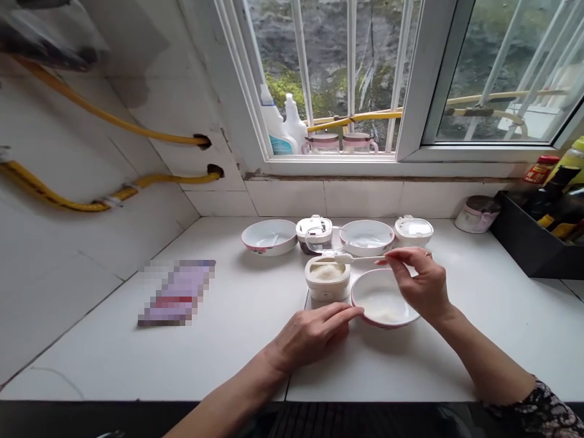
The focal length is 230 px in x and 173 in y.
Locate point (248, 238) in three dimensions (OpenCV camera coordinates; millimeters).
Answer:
(-89, 56, 538)

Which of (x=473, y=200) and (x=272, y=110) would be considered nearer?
(x=473, y=200)

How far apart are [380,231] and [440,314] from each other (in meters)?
0.295

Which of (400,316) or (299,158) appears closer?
(400,316)

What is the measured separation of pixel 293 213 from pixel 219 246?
211mm

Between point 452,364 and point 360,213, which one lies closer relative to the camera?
point 452,364

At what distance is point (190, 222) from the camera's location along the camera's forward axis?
71.5 centimetres

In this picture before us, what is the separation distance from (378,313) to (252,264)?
0.976ft

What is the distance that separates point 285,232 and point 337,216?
16.1 cm

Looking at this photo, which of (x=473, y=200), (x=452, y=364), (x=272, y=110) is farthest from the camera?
(x=272, y=110)

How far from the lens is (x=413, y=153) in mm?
482

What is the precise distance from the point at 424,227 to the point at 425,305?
0.231 metres

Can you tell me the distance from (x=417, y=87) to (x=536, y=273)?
53.1cm

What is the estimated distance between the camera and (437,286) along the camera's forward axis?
237mm

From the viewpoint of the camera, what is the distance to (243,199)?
67.0 cm

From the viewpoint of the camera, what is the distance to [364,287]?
39.1 centimetres

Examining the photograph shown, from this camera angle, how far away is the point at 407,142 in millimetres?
462

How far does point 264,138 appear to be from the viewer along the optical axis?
0.580 meters

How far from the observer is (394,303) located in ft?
1.143

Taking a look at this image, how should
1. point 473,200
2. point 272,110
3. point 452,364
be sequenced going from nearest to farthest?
point 452,364
point 473,200
point 272,110

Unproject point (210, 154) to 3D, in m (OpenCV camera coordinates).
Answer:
(-0.173, -0.192, 0.575)

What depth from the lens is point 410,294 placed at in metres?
0.252

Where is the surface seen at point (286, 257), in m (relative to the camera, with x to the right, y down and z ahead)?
(-0.009, 0.116, 0.524)
